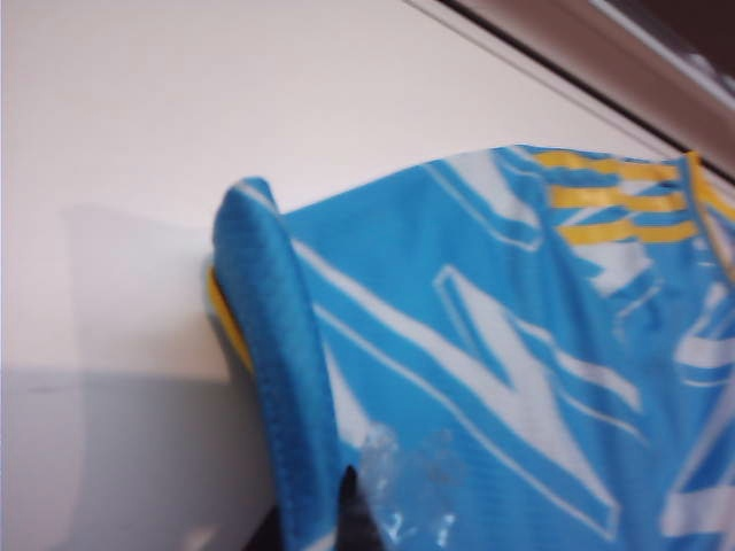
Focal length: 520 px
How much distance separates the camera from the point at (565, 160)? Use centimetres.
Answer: The depth is 25.4 centimetres.
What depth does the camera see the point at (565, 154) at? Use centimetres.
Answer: Estimated at 25.7 centimetres.
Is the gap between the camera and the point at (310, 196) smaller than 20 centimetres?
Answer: yes
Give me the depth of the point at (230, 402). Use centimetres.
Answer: Around 11.6 centimetres.
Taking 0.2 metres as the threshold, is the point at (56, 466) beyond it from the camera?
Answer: no
